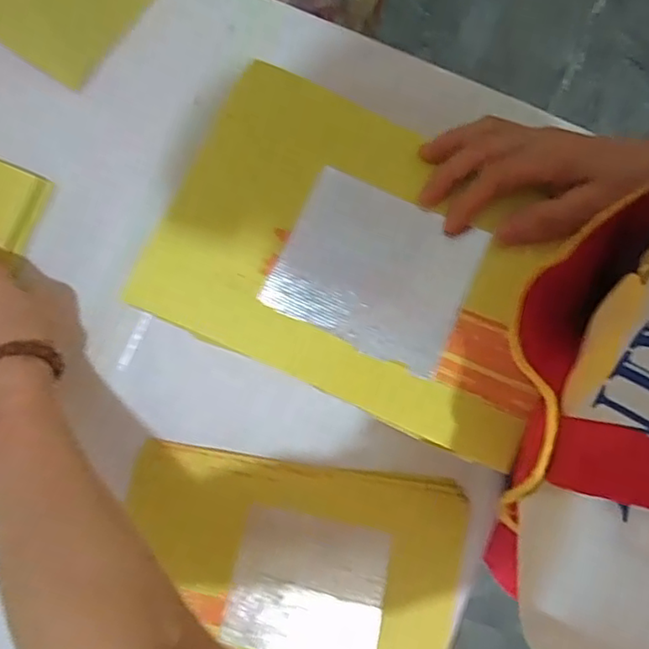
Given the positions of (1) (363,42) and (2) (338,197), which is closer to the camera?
(2) (338,197)

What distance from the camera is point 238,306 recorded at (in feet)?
1.140

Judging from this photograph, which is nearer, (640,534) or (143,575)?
(640,534)

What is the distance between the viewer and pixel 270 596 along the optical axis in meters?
0.453

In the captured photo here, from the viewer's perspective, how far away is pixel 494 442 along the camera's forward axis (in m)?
0.325

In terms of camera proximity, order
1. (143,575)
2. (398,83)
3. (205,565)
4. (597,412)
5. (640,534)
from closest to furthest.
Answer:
(640,534) < (597,412) < (143,575) < (205,565) < (398,83)

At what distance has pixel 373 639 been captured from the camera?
0.440m

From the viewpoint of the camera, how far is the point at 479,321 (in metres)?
0.335

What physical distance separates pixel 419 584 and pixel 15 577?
10.19 inches

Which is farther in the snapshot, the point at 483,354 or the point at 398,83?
the point at 398,83

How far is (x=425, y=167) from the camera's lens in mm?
357

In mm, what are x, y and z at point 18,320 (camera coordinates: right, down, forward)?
(-188, -4, 399)

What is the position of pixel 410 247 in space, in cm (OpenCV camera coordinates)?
(4.9, -4.5, 35.3)

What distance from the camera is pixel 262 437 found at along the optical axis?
0.473 metres

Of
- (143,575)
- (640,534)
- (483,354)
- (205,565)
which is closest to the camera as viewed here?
(640,534)

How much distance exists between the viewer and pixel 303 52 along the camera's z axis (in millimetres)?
507

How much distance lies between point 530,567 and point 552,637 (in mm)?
27

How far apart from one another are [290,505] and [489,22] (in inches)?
54.41

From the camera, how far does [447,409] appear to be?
330mm

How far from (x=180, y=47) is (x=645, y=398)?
45.7 cm

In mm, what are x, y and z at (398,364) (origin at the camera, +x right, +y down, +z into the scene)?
(40, 21, 340)

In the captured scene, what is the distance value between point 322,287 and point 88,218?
24.4cm

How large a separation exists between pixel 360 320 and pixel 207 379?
17.7 cm
